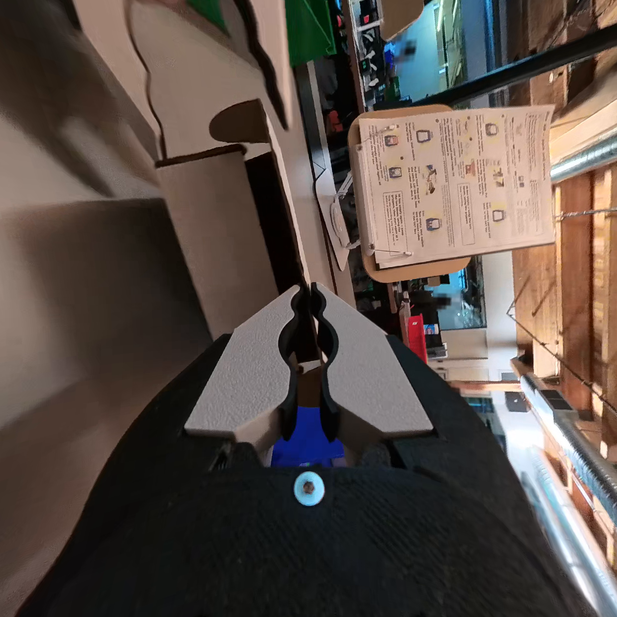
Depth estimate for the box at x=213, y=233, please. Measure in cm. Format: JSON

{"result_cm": 15.0}

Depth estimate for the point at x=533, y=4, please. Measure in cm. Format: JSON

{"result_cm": 444.4}

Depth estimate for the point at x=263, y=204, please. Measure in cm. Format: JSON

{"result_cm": 16.7}

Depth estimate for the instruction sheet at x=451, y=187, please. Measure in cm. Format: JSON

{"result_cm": 53.5}

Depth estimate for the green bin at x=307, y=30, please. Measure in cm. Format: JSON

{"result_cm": 33.7}

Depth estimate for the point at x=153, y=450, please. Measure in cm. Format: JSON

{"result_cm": 5.9}

